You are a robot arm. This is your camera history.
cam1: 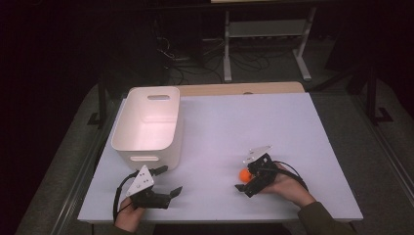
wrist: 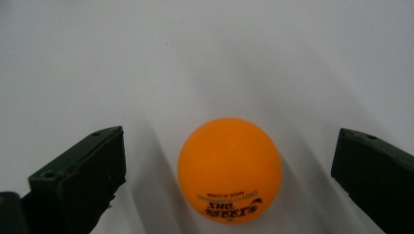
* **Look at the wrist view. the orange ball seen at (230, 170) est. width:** 4 cm
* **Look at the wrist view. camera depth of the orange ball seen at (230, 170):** 7 cm
